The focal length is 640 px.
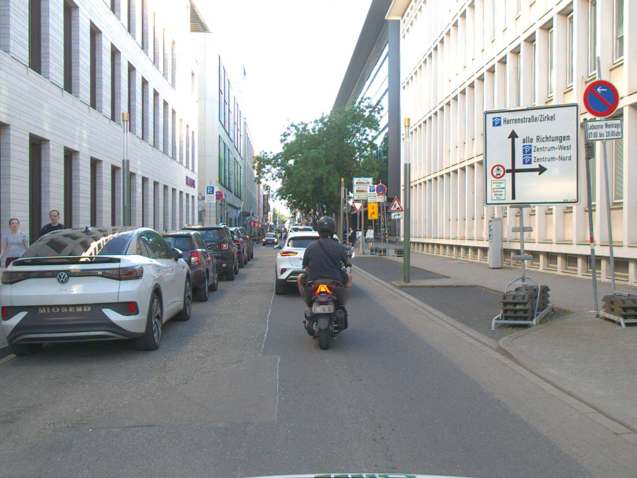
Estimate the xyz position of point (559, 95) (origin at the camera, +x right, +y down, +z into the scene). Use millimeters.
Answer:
(6765, -3845, 17860)

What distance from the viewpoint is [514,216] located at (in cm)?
2201

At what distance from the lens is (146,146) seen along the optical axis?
28.2 meters

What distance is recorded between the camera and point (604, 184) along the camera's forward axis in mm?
15563

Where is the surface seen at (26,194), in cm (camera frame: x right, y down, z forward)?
(-688, -100, 1530)

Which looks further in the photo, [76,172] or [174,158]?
[174,158]

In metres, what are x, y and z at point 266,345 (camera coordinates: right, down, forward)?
(-0.71, 1.39, 8.80)

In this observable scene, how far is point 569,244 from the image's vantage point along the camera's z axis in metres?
17.3

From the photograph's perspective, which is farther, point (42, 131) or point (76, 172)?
point (76, 172)

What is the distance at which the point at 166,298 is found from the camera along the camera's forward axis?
923cm

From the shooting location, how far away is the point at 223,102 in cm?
6309

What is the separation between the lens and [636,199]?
46.8ft

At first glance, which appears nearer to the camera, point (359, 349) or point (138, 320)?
point (138, 320)

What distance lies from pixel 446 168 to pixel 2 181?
69.0 ft

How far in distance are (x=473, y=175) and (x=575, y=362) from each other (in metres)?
20.4

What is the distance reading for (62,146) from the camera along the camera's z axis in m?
17.7

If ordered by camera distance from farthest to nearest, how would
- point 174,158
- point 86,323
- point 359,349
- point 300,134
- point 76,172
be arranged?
1. point 300,134
2. point 174,158
3. point 76,172
4. point 359,349
5. point 86,323

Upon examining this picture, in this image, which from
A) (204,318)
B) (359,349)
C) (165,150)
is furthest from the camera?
(165,150)

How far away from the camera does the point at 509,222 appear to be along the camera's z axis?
2209cm

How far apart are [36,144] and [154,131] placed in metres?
13.1

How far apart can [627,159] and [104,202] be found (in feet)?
52.5

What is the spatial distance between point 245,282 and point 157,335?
10082mm

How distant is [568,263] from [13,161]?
47.4 ft
